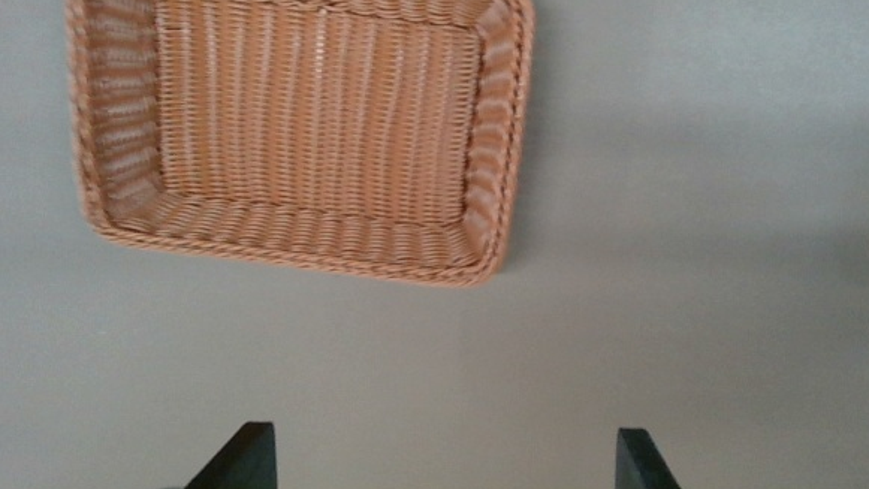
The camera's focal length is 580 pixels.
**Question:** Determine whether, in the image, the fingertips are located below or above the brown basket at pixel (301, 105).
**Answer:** below

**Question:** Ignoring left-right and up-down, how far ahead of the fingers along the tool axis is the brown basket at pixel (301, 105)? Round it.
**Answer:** approx. 35 centimetres

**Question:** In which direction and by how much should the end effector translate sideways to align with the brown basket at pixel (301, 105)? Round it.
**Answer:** 15 centimetres to the left

